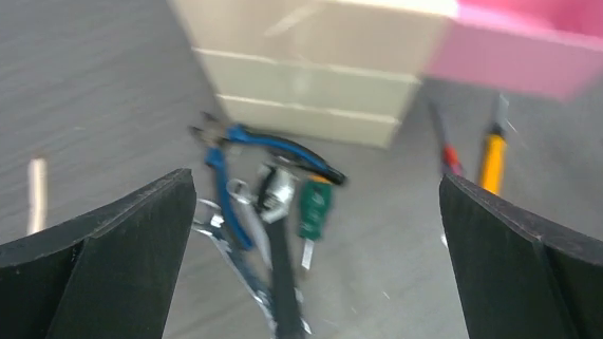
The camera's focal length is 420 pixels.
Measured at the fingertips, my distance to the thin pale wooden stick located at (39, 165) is 0.422m.
